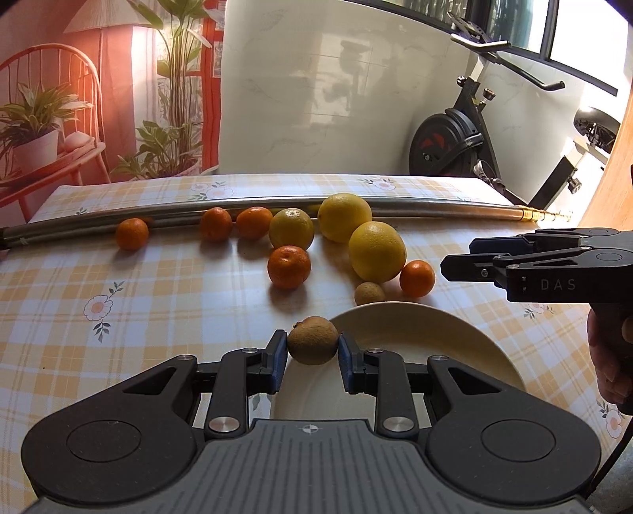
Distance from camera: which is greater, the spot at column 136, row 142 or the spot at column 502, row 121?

the spot at column 502, row 121

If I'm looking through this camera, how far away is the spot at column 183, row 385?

roughly 0.077 m

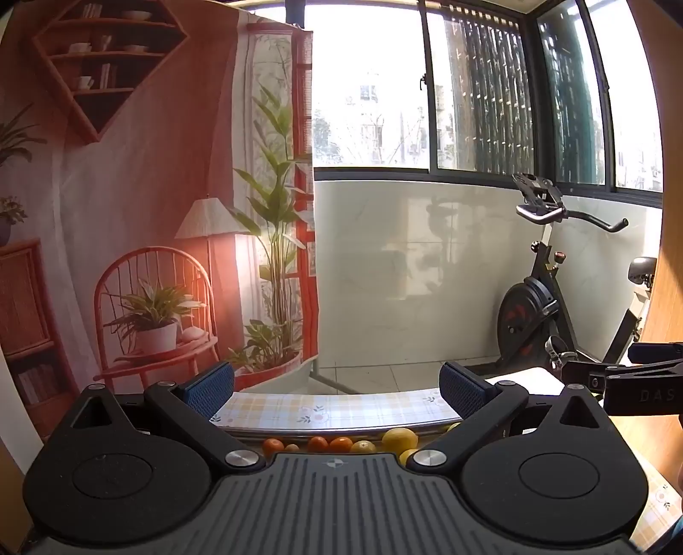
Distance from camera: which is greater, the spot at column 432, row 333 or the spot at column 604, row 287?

the spot at column 432, row 333

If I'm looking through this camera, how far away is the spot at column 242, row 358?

roughly 1.172 m

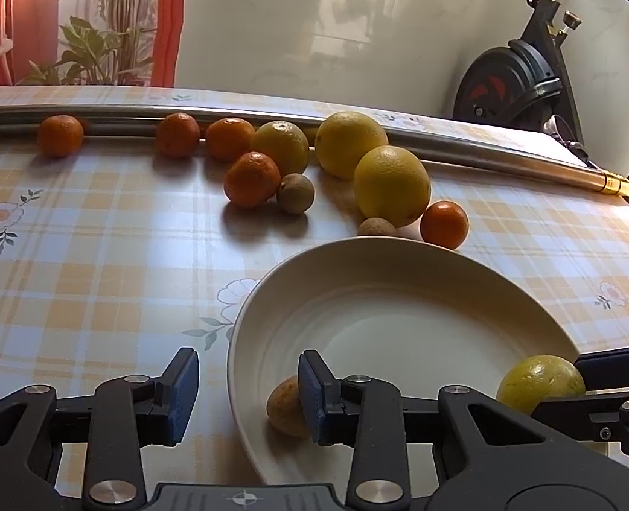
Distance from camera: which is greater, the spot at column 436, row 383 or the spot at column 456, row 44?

the spot at column 456, row 44

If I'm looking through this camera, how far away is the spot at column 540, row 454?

roughly 0.068 m

